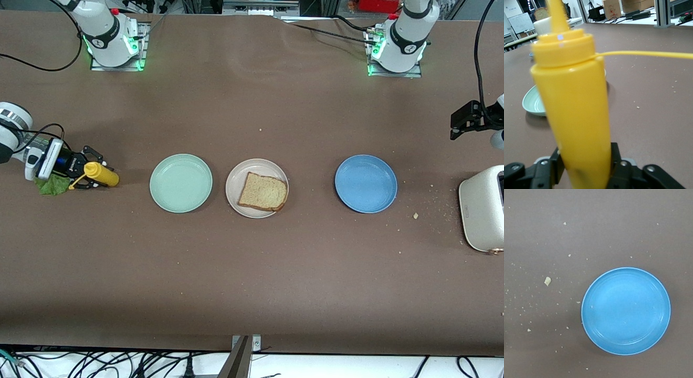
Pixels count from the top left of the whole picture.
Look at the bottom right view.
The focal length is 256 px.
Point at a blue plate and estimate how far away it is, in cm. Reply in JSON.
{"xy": [625, 311], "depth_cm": 58.2}
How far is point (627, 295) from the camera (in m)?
0.577
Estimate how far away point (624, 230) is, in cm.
56.2
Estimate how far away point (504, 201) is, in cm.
54.7
